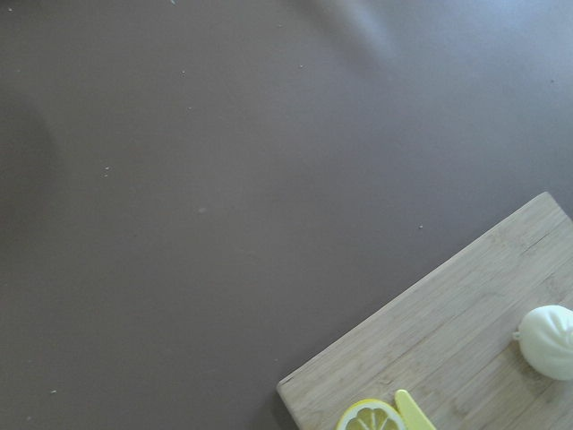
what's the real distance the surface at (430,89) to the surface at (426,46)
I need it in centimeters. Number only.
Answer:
6.3
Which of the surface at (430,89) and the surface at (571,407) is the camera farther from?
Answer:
surface at (430,89)
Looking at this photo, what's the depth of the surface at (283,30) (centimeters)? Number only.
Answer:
46.6
